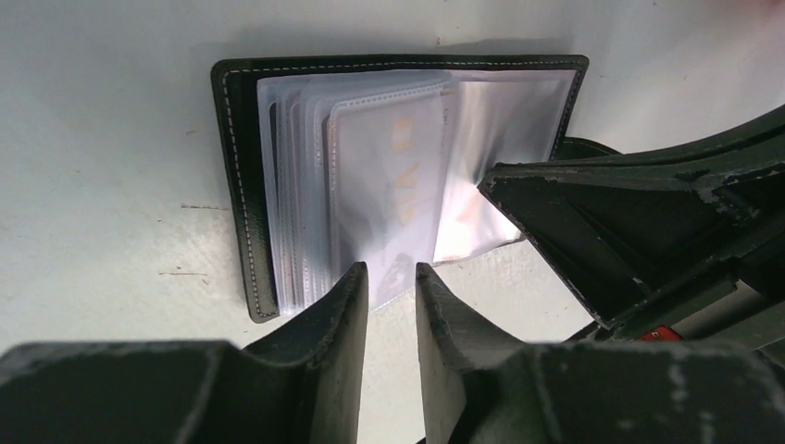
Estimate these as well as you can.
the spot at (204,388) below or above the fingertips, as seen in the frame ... below
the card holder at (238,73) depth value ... 0.113 metres
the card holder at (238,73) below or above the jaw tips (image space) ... above
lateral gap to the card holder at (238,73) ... left: 0.043 metres
